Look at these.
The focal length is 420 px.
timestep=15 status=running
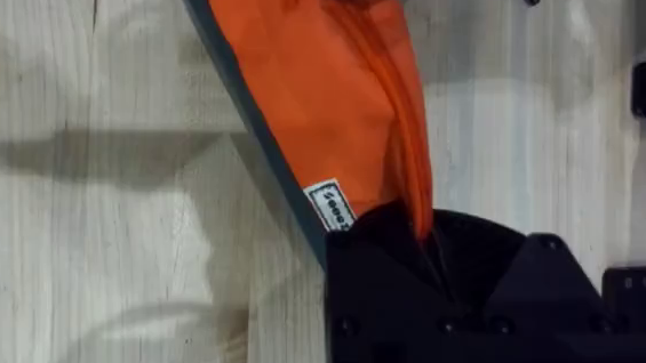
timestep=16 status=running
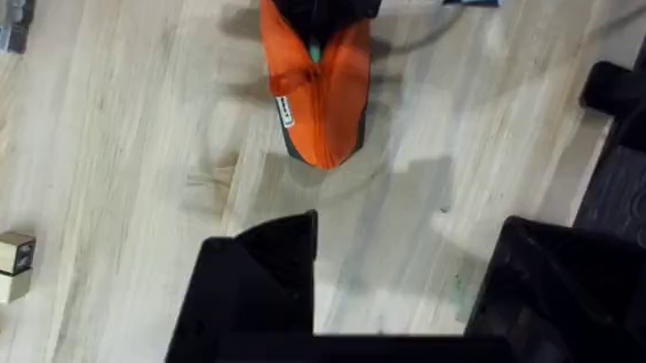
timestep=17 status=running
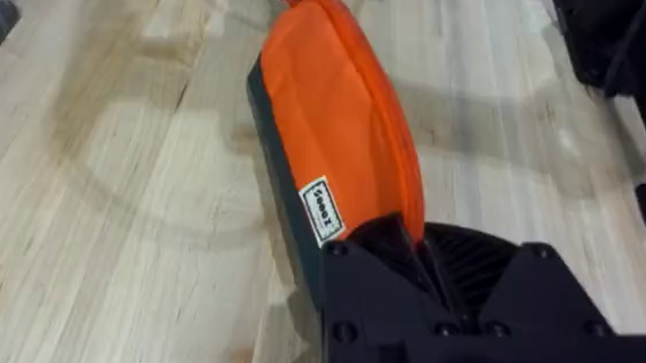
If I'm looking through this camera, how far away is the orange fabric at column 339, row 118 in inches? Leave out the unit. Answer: 9.0
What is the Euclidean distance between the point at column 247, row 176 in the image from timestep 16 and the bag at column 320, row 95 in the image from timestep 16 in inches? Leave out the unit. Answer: 5.5
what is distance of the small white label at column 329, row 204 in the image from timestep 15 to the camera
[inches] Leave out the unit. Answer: 8.0
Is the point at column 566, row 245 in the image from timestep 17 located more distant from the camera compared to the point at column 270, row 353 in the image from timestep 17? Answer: Yep.
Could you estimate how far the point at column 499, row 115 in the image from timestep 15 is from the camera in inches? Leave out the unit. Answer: 12.5
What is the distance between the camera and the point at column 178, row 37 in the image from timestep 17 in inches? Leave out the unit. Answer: 14.0
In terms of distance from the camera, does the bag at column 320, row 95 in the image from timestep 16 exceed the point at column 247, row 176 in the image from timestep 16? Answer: Nope.
